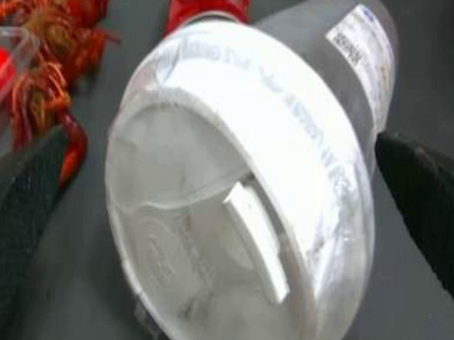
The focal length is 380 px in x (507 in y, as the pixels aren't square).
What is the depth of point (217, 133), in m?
0.093
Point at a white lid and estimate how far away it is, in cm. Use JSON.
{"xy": [238, 180], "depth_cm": 9.1}
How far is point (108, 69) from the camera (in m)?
0.278
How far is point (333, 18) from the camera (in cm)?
14.4
